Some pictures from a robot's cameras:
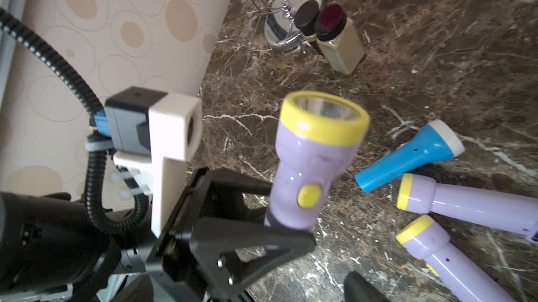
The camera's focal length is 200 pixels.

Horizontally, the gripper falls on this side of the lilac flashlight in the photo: left
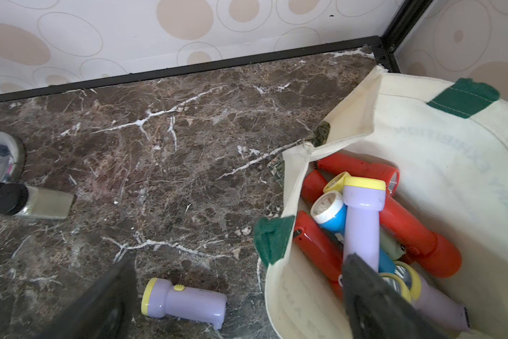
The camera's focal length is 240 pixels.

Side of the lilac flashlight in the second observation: left.
